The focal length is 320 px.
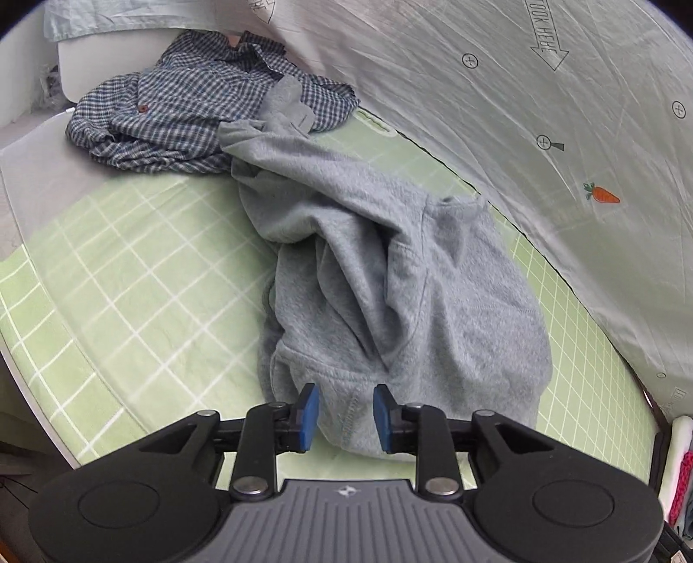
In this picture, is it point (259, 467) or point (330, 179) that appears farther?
point (330, 179)

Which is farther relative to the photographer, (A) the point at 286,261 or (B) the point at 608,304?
(B) the point at 608,304

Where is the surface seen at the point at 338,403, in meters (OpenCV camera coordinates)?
(-0.005, 0.054, 0.196)

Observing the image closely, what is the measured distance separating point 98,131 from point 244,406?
345mm

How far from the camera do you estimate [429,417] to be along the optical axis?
0.310 feet

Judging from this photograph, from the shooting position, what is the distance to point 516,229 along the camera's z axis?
535 millimetres

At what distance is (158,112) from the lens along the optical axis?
264mm

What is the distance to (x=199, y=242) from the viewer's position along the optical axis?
285mm

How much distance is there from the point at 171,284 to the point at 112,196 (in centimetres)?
13.9

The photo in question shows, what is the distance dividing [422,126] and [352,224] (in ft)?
1.447

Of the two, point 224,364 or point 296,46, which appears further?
point 296,46

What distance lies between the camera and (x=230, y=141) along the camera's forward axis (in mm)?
252

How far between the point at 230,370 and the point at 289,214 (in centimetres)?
13.4

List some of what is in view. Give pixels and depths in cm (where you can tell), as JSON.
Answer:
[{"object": "sheet", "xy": [542, 108], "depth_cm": 38.6}, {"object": "blue checked shirt", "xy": [191, 113], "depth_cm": 28.2}, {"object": "grey fleece sweatshirt", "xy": [390, 277]}, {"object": "green checked mat", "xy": [130, 295], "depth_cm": 23.8}]

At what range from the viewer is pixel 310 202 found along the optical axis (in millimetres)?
229

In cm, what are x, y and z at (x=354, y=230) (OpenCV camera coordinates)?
(0.6, -5.8, 21.5)

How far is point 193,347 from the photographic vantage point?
0.803 feet

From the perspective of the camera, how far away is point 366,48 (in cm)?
42.9
